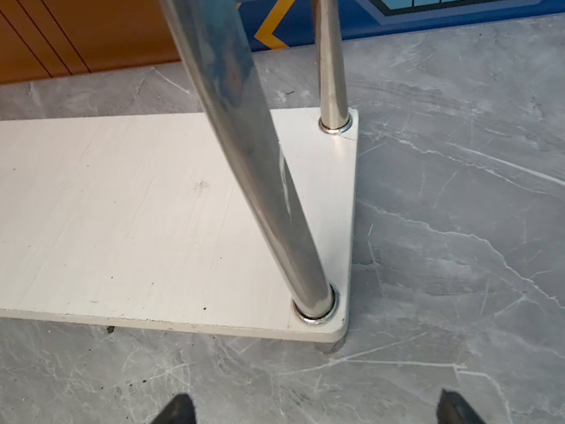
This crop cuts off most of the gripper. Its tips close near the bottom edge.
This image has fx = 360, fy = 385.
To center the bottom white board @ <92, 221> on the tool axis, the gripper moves 18.5 centimetres left and 6.3 centimetres down.
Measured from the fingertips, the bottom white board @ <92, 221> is 28.5 centimetres away.
